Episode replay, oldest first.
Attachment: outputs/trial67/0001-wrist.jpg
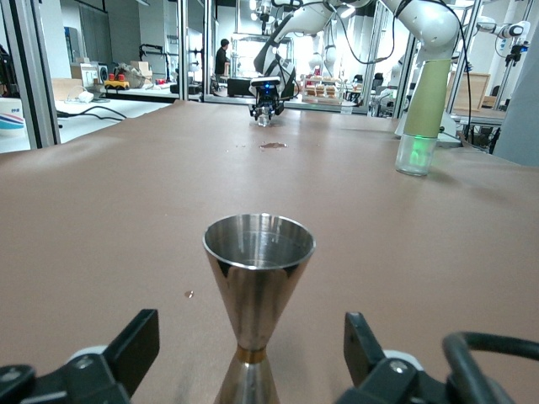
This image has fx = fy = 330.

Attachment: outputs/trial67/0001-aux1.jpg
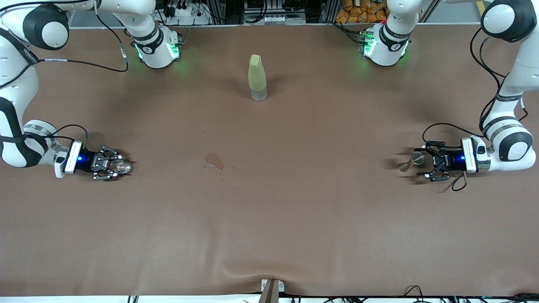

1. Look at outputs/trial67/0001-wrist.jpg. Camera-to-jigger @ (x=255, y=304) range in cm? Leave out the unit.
13.1
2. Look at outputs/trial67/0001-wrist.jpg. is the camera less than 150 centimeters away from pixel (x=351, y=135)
Yep.
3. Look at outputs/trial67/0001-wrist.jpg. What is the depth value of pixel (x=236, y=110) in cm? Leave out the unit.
161.0
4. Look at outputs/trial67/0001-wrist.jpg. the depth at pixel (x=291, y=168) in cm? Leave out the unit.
68.6
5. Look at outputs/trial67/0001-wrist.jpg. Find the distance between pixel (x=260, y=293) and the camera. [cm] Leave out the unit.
12.7
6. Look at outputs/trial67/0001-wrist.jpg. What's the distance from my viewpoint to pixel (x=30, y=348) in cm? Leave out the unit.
21.8
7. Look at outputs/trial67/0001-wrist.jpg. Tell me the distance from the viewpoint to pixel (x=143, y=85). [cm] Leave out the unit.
263.0
